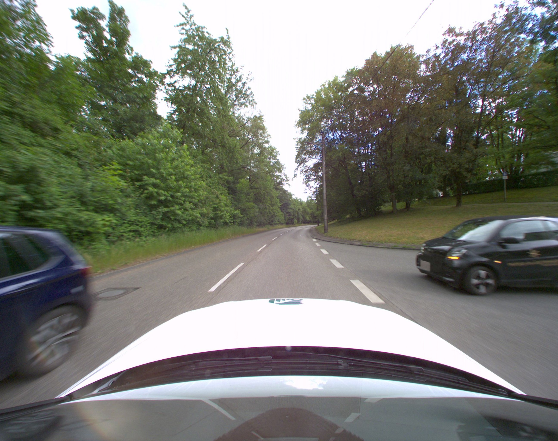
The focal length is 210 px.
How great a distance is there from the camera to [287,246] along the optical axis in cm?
1283

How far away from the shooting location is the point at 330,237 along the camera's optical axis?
17.5 meters

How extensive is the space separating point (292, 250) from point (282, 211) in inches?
2028

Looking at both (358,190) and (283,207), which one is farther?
(283,207)

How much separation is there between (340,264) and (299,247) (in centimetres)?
507

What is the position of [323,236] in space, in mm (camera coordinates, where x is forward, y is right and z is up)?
(18599, 3565, -1511)

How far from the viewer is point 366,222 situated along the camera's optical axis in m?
22.4

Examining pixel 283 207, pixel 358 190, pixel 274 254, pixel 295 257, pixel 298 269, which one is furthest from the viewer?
pixel 283 207

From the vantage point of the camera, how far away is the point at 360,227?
18.8m

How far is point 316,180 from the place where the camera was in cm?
2584

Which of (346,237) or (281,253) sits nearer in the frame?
(281,253)

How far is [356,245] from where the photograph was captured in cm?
1266

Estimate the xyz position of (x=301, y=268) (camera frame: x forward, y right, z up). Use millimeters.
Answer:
(6722, 611, -1567)

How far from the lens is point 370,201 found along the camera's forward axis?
26533 millimetres

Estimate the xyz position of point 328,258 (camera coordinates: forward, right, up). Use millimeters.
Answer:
(8741, 1895, -1604)

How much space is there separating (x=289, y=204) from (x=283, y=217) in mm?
5112

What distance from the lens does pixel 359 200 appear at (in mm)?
27504

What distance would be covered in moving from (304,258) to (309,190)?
21.5 metres

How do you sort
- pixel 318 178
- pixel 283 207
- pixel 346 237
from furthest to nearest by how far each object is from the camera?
pixel 283 207 > pixel 318 178 > pixel 346 237

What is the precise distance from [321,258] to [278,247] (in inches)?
166

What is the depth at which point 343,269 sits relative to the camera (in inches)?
256

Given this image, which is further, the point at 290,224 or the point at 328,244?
the point at 290,224

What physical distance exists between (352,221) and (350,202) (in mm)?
2564
